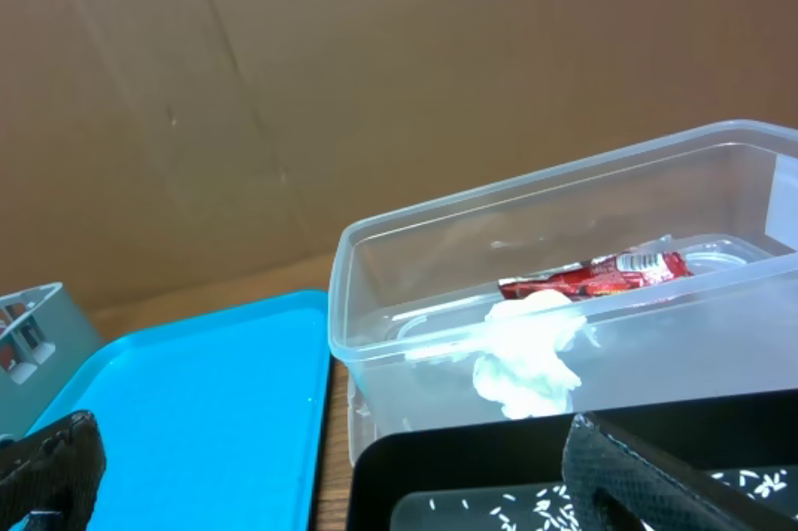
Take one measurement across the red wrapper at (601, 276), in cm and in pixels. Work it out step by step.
Real span ≈ 13.2 cm
Edges: (504, 296), (684, 260)
Span in the image = √((684 − 504)² + (296 − 260)²) = 184 px
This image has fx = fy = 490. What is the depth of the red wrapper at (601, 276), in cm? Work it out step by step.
Depth = focal length × real span ÷ span in the image = 490 × 13.2 ÷ 184 = 35.2 cm
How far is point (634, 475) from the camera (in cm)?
7.3
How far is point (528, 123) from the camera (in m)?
0.544
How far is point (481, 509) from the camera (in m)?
0.259
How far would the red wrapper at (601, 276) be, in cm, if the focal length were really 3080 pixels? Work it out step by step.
Depth = focal length × real span ÷ span in the image = 3080 × 13.2 ÷ 184 = 221.0 cm
